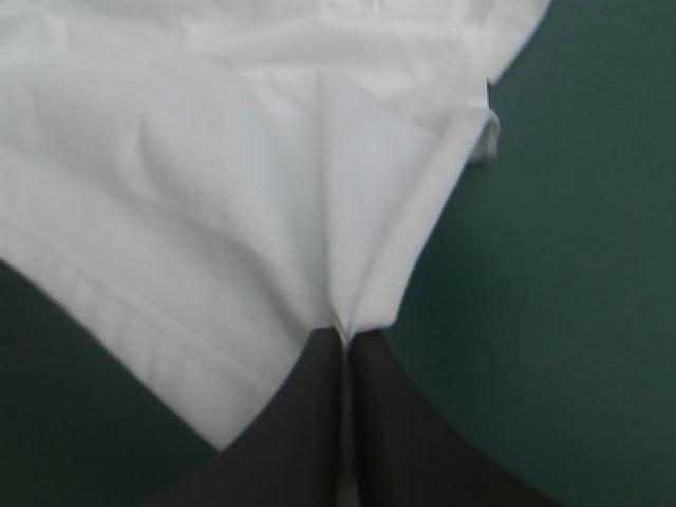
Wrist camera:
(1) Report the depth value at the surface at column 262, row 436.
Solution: 0.076 m
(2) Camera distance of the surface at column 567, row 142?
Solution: 0.260 m
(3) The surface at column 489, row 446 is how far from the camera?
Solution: 0.268 m
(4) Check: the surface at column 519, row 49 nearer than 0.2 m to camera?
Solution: no
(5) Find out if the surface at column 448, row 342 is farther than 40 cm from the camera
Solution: no
